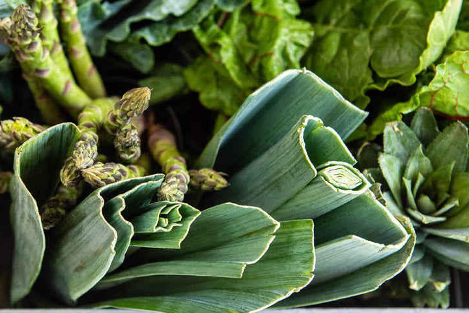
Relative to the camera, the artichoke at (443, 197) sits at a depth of 53.3cm.
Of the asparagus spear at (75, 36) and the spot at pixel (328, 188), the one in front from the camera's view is the spot at pixel (328, 188).
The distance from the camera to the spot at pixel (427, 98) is 54.5cm.
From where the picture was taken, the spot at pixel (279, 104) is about 52.5cm away.
